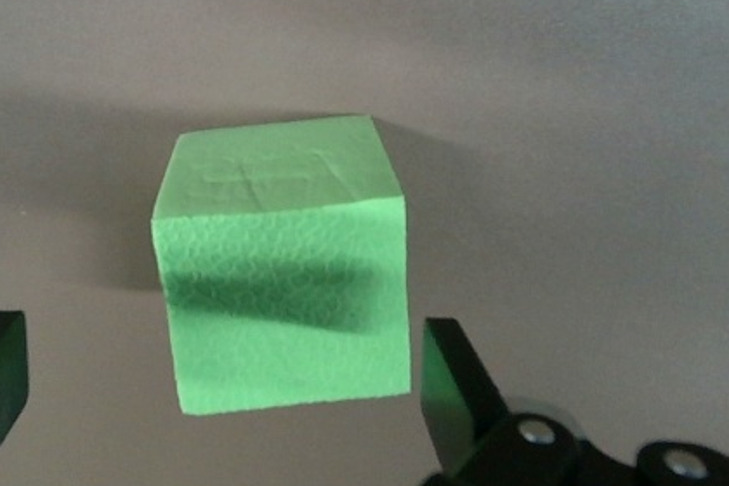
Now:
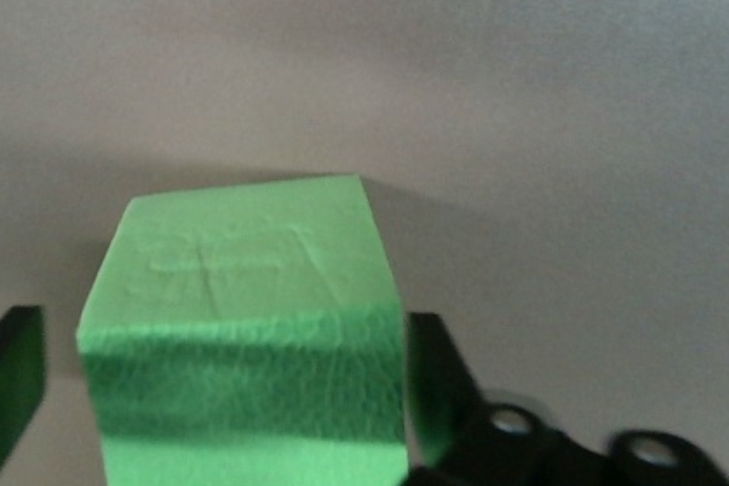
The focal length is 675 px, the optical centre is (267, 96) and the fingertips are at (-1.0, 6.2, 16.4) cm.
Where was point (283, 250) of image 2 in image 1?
[310, 167]
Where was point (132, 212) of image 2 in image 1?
[182, 143]
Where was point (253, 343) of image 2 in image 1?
[289, 230]
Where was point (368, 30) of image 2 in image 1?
out of view
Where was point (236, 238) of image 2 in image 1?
[271, 160]
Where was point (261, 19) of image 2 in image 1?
out of view
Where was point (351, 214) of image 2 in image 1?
[364, 142]
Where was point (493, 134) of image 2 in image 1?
[483, 82]
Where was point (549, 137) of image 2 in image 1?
[530, 85]
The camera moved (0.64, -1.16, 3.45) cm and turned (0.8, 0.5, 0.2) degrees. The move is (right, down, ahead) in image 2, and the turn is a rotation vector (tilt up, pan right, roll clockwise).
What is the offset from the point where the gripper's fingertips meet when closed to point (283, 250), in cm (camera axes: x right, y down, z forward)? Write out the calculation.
Same point in image 1: (310, 167)
Lens distortion: small
With the camera's turn undone = (310, 167) rotated by (-0.8, -0.5, -0.2) degrees = (304, 176)
Parallax in y = 176 - 250 = -74 px
Pixels from centre = 176 - 96 = 80 px
Depth = (focal length · move down - pixels from centre · move ahead) / parallax = (675 · (-1.16) - 80 · 3.45) / (-74) = (-783 - 276) / (-74) = -1059 / (-74) = 14.3 cm
Right of the camera = (x - centre x) · depth / focal length = (283 - 267) · 14.3 / 675 = 0.3 cm
Down from the camera = (y - centre y) · depth / focal length = (250 - 96) · 14.3 / 675 = 3.3 cm
From the fingertips = (right, down, depth) - fingertips = (0.3, 3.3, 14.3) - (-1.0, 6.2, 16.4) = (1.3, -2.9, -2.1) cm
Between the fingers? no
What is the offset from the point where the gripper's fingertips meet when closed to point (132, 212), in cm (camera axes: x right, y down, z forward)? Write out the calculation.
Same point in image 1: (182, 143)
Lens distortion: small
With the camera's turn undone = (182, 143) rotated by (-0.8, -0.5, -0.2) degrees = (176, 153)
Parallax in y = 153 - 212 = -59 px
Pixels from centre = 153 - 96 = 57 px
Depth = (focal length · move down - pixels from centre · move ahead) / parallax = (675 · (-1.16) - 57 · 3.45) / (-59) = (-783 - 196.65) / (-59) = -979.65 / (-59) = 16.6 cm
Right of the camera = (x - centre x) · depth / focal length = (132 - 267) · 16.6 / 675 = -3.3 cm
Down from the camera = (y - centre y) · depth / focal length = (212 - 96) · 16.6 / 675 = 2.9 cm
From the fingertips = (right, down, depth) - fingertips = (-3.3, 2.9, 16.6) - (-1.0, 6.2, 16.4) = (-2.3, -3.3, 0.2) cm
Between the fingers? no
